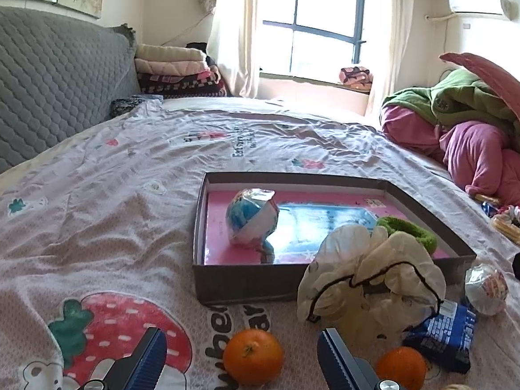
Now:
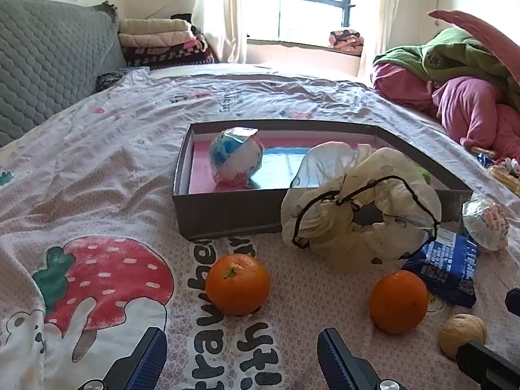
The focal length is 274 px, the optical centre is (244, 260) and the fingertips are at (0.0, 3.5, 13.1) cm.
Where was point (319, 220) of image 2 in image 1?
[332, 299]
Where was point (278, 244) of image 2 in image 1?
[291, 316]
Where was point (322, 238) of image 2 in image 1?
[334, 315]
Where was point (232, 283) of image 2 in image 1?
[250, 361]
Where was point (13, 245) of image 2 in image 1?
[28, 290]
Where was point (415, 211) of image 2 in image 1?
[421, 290]
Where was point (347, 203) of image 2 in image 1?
[360, 285]
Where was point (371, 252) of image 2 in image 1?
[377, 328]
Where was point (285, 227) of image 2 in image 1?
[301, 307]
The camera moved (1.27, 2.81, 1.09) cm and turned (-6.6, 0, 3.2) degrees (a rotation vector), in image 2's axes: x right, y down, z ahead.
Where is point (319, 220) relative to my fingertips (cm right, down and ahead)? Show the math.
Same point in image 1: (332, 299)
Lens distortion: too large to triangulate
Depth by eye ≈ 16.5 cm
Right of the camera = (x - centre x) * depth / focal length = (319 - 244) * 16.5 / 274 = 4.5 cm
Down from the camera = (y - centre y) * depth / focal length = (220 - 260) * 16.5 / 274 = -2.4 cm
From the fingertips = (right, down, depth) - fingertips = (4.5, -2.4, 16.5) - (0.0, 3.5, 13.1) = (4.5, -5.9, 3.4) cm
Between the fingers? no
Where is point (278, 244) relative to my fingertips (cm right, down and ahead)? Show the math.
Same point in image 1: (291, 316)
Lens distortion: small
With the camera's turn undone = (291, 316) rotated by (6.6, 0, -3.2) degrees = (292, 281)
Parallax in y = 281 - 244 = 37 px
Pixels from centre = 281 - 260 = 21 px
Depth = (focal length * move down - pixels from centre * move ahead) / parallax = (274 * 2.81 - 21 * 1.09) / 37 = (769.94 - 22.89) / 37 = 747.05 / 37 = 20.2 cm
Right of the camera = (x - centre x) * depth / focal length = (278 - 244) * 20.2 / 274 = 2.5 cm
Down from the camera = (y - centre y) * depth / focal length = (244 - 260) * 20.2 / 274 = -1.2 cm
From the fingertips = (right, down, depth) - fingertips = (2.5, -1.2, 20.2) - (0.0, 3.5, 13.1) = (2.5, -4.7, 7.1) cm
Between the fingers? no
